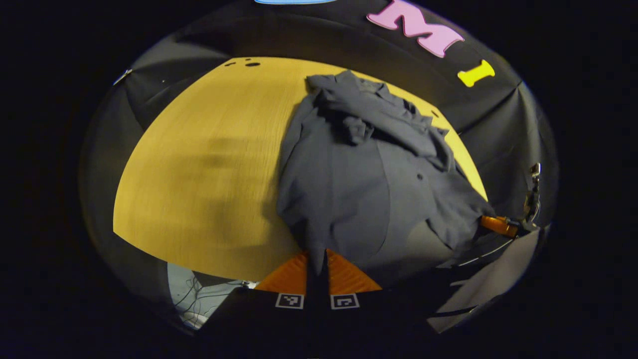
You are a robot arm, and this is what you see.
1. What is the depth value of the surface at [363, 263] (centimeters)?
15.9 cm.
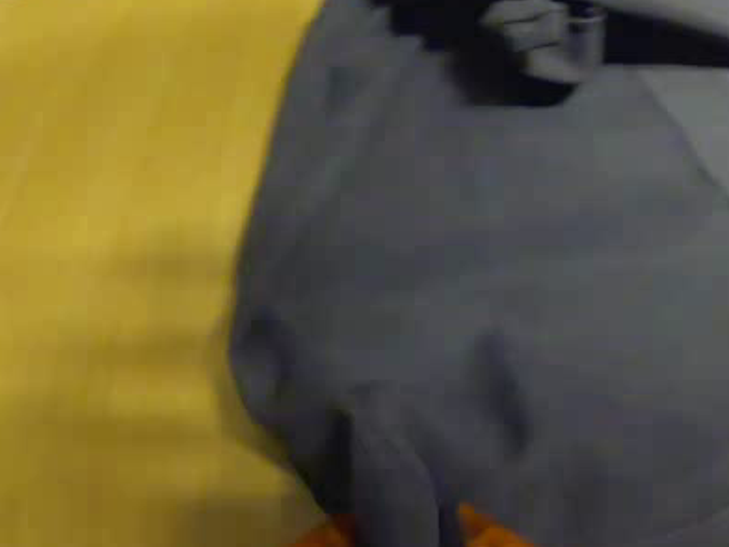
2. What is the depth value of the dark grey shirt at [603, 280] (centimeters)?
17.2 cm.
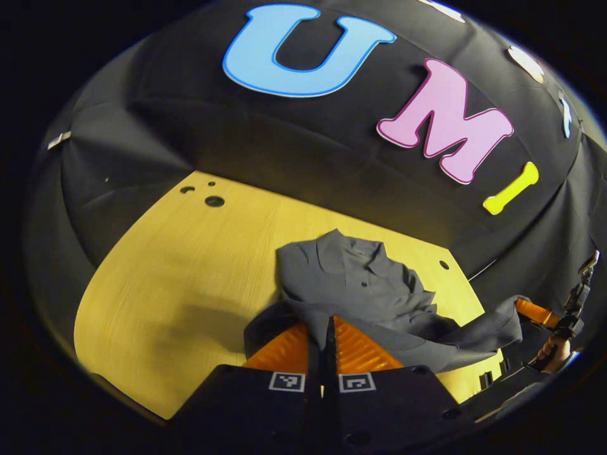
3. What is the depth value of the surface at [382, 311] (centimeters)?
39.4 cm.
